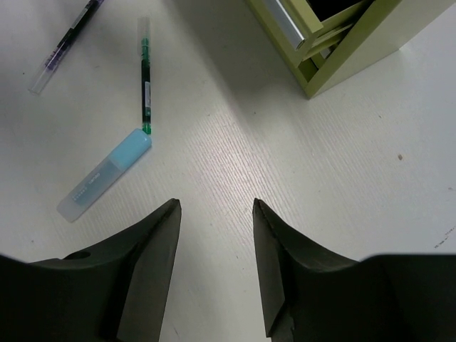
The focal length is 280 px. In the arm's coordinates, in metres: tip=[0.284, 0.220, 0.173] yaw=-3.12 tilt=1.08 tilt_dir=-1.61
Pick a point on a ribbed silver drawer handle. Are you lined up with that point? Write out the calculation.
Ribbed silver drawer handle: pixel (283, 21)
Spot straight below the gripper: (206, 217)
Gap right in the picture ~ 0.048 m
Gap up in the picture ~ 0.136 m
Picture right, in the arm's axes = (cos(yaw), sin(yaw)) = (cos(-3.12), sin(-3.12)) = (-1.000, -0.022)
Picture up, in the arm's axes = (-sin(yaw), cos(yaw)) = (0.022, -1.000)
Move = gap right * picture right + gap up * picture up = 0.048 * (-1.000, -0.022) + 0.136 * (0.022, -1.000) = (-0.045, -0.137) m
Target = tip + move = (0.284, 0.220) + (-0.045, -0.137) = (0.239, 0.083) m
Distance to move = sqrt((-0.045)**2 + (-0.137)**2) = 0.144 m
Lined up (within 0.02 m)? 0.144 >= 0.02, so no
